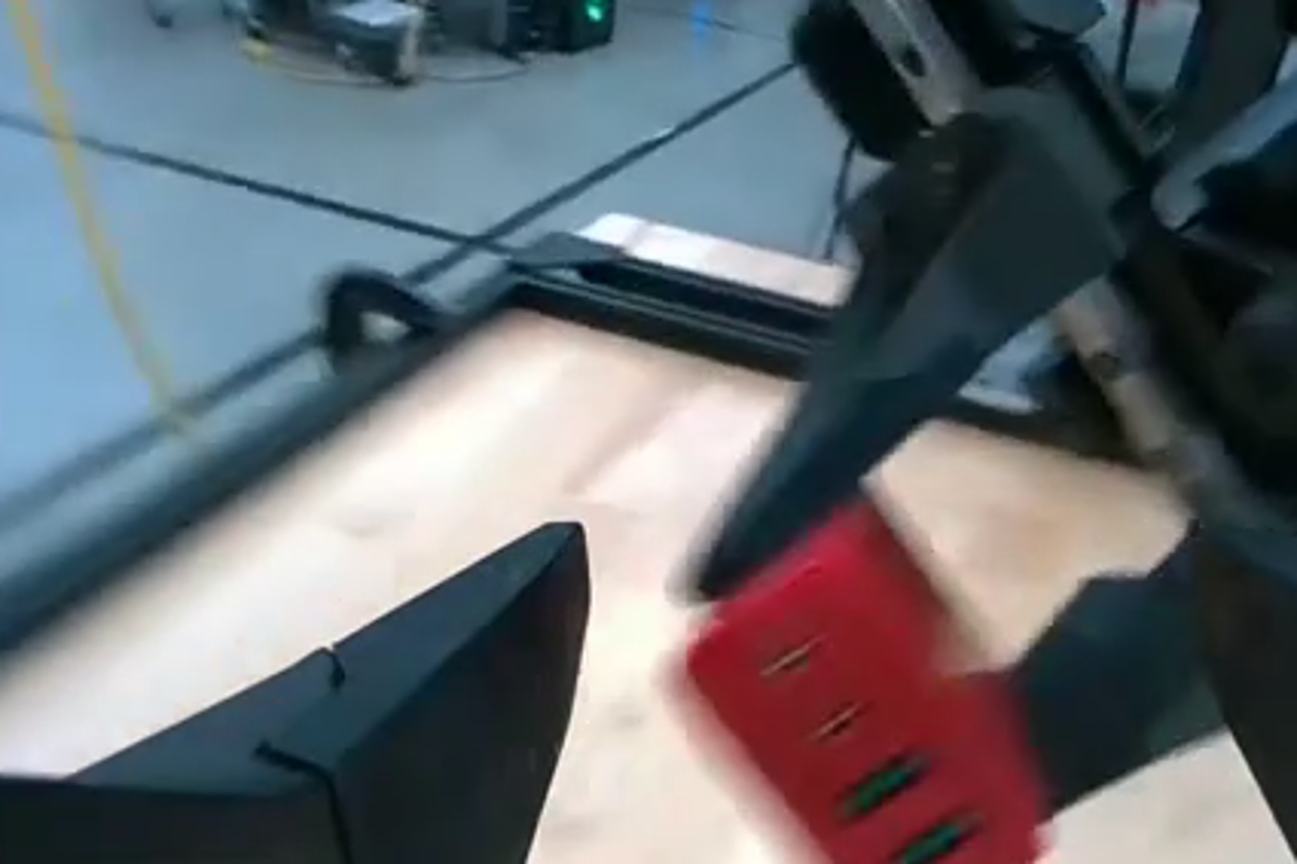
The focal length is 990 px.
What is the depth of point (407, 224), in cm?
272.6
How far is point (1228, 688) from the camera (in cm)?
9.7
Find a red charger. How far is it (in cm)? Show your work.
Pixel: (856, 703)
Opposite edges: (784, 801), (974, 658)
Apparent size = √((974 − 784)² + (801 − 658)²) = 238 px
Actual size ≈ 2.9 cm
Depth = focal length × actual size / apparent size = 990 × 2.9 / 238 = 12.1 cm
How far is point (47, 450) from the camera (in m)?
1.702
